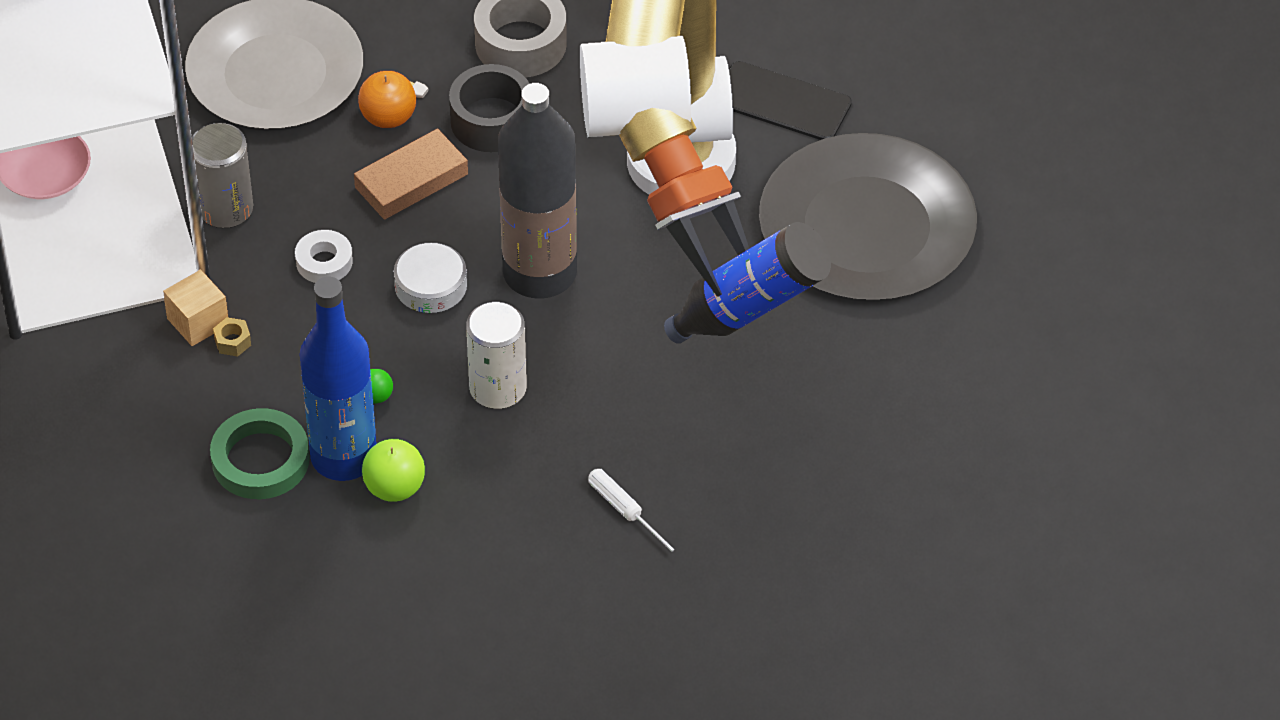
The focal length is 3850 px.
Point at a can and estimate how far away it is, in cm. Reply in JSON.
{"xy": [496, 355], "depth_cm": 434.4}
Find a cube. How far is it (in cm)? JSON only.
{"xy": [195, 307], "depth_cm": 445.1}
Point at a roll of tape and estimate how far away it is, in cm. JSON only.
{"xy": [269, 480], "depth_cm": 433.4}
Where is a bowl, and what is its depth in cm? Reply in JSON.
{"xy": [45, 168], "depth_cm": 463.7}
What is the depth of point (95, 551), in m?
4.302
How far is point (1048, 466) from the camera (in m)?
4.380
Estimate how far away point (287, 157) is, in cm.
466.2
